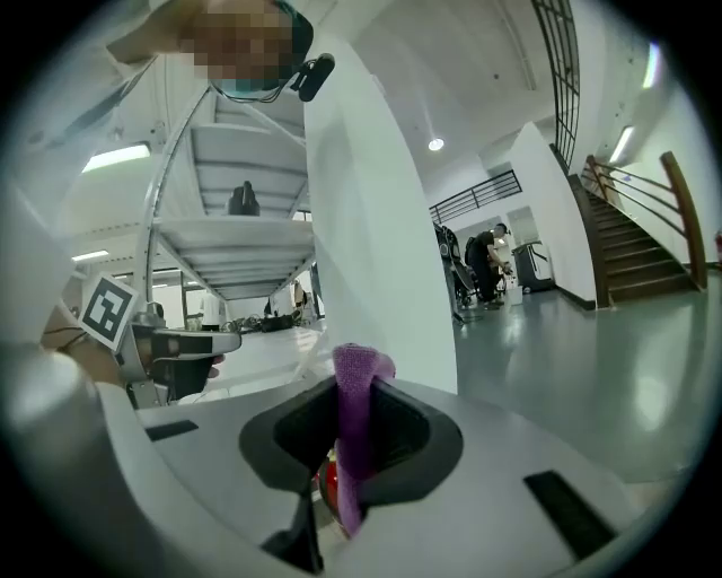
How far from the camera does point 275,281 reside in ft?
4.276

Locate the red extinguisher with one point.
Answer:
[328, 487]

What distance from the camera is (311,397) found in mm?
73

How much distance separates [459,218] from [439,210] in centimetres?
76.8

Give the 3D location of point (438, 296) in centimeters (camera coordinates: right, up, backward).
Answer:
(18.5, -1.6, -37.5)

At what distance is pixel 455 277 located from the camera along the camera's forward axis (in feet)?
6.460

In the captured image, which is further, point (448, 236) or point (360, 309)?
point (448, 236)

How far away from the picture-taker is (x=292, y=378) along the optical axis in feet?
1.310

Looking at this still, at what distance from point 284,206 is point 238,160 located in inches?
16.96

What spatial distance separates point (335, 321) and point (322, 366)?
0.183 meters

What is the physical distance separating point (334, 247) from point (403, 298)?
181 millimetres

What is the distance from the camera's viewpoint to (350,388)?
0.300ft

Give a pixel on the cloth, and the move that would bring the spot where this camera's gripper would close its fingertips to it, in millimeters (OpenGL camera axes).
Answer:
(355, 423), offset (5, -27, 20)

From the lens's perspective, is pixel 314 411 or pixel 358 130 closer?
pixel 314 411

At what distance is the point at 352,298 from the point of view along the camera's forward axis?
1.058 ft

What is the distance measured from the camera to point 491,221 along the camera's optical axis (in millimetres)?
4091

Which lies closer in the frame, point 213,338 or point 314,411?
point 314,411

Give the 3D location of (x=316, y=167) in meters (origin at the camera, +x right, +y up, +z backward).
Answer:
(-0.117, 0.336, -0.404)

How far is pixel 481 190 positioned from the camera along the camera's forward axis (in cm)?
405.2
